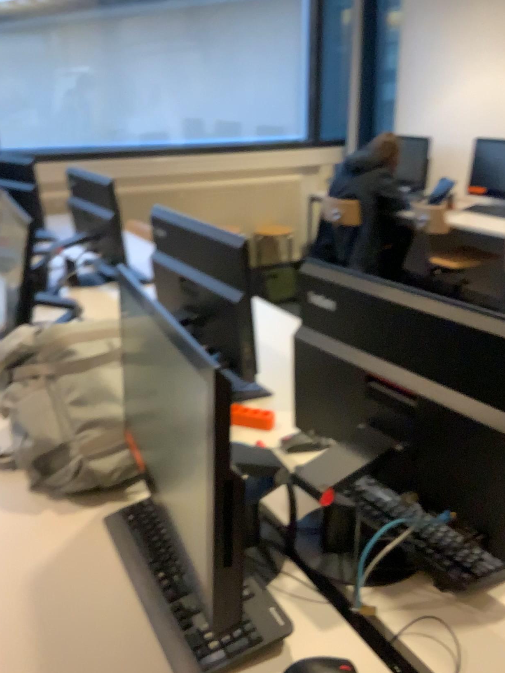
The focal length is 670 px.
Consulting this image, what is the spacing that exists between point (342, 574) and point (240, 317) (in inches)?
30.0

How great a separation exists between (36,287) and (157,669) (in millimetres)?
1970

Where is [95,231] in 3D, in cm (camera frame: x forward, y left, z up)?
(290, 68, 46)

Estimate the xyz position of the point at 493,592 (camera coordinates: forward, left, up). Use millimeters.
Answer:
(1092, -398, -423)

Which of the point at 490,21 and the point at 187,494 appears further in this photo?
the point at 490,21

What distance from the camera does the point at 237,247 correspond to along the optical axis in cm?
165

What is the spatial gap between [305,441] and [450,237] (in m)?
3.37

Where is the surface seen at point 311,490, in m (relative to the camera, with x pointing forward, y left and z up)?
(1.16, -0.10, -0.27)

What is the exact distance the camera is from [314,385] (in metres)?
1.34

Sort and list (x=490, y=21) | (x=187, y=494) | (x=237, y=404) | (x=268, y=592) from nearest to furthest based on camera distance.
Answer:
1. (x=187, y=494)
2. (x=268, y=592)
3. (x=237, y=404)
4. (x=490, y=21)

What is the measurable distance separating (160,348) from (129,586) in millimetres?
433

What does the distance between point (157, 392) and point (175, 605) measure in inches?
13.5

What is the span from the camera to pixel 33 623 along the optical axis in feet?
3.39

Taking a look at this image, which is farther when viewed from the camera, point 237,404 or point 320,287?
point 237,404

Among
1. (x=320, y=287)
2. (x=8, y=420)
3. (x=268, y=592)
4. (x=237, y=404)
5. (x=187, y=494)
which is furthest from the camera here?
(x=237, y=404)

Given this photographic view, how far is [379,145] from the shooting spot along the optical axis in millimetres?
4811

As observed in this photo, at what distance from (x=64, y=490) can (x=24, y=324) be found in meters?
0.89

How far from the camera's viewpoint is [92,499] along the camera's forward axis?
4.49 feet

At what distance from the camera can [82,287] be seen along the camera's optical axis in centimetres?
281

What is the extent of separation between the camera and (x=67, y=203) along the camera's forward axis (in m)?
2.93

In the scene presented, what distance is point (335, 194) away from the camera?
4853 millimetres

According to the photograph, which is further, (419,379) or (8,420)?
(8,420)

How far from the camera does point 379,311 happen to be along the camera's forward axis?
1.17m
